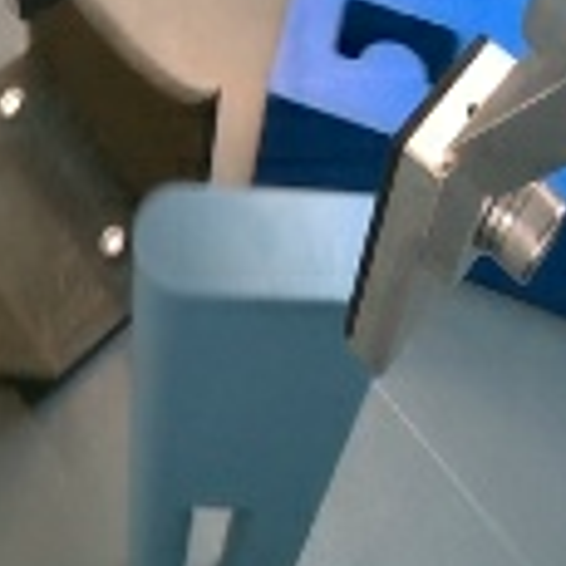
The surface at [534, 317] is at a depth of 34.7cm.
The surface at [36, 91] is at a depth of 34.6cm.
The surface at [268, 396] is at a depth of 16.9cm.
The surface at [238, 115] is at a depth of 37.0cm.
The surface at [110, 396] is at a depth of 29.4cm.
